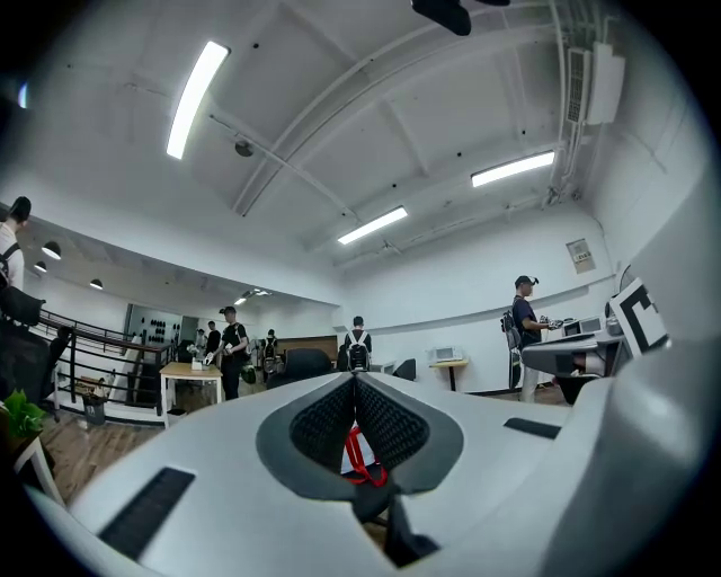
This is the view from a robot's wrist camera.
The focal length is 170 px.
Prompt: With the spot at (221, 175) as zero, what's the depth of the spot at (447, 225)?
Response: approximately 90 cm

Prompt: Does the spot at (414, 358) lie farther from the camera than the spot at (401, 151)? True or false?
Response: true

Prompt: Which lies at a shorter distance from the camera: the spot at (498, 334) or the spot at (329, 221)?
Response: the spot at (498, 334)

Prompt: Tell me the distance between the spot at (501, 182) and the spot at (447, 225).
Response: approximately 125 cm

Prompt: From this vantage point, how far off is the spot at (501, 182)?
Response: approximately 207 cm

Prompt: From the spot at (414, 358), how far is the spot at (498, 334)?
Response: approximately 159 cm

